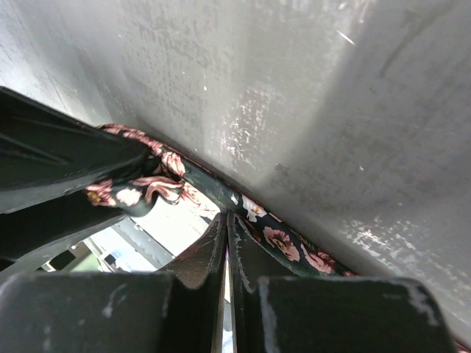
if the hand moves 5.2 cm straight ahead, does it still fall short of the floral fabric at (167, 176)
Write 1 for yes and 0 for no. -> 0
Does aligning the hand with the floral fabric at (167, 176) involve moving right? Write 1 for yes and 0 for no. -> 0
